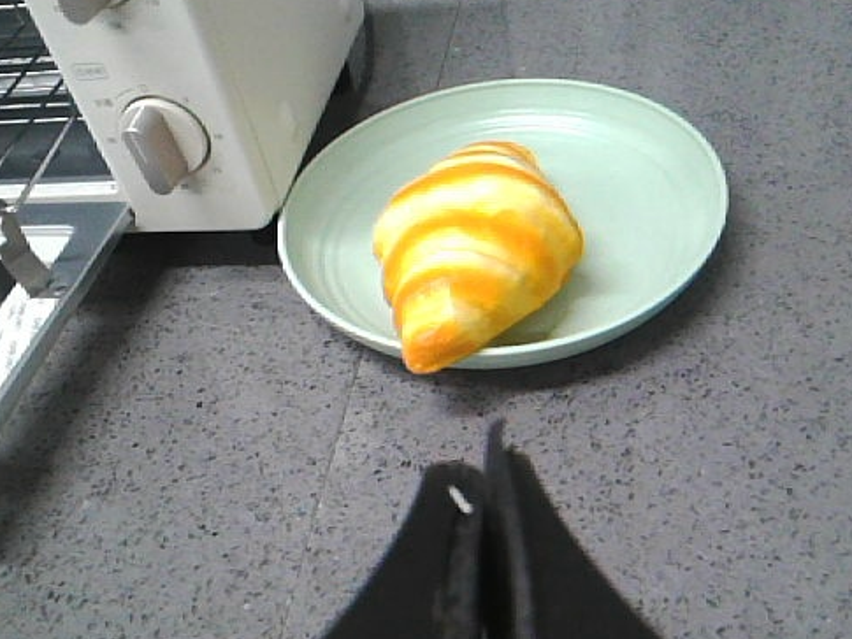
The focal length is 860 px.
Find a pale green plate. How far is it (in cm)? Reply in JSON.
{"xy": [642, 183], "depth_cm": 40.6}
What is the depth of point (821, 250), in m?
0.370
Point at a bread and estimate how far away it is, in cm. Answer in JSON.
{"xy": [478, 239], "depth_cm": 31.3}
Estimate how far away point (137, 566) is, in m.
0.299
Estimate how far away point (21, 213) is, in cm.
40.1
